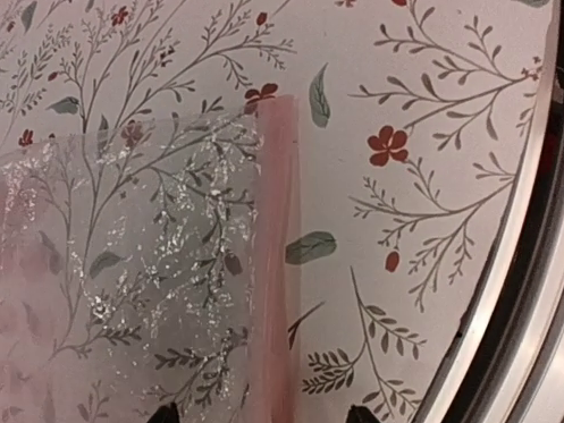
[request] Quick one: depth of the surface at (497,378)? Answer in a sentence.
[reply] The surface at (497,378) has a depth from the camera of 13.7 centimetres.
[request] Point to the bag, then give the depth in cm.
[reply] (107,256), 19.1 centimetres
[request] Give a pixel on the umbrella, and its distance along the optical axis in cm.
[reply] The camera can't see the umbrella from here.
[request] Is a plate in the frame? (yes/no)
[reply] no
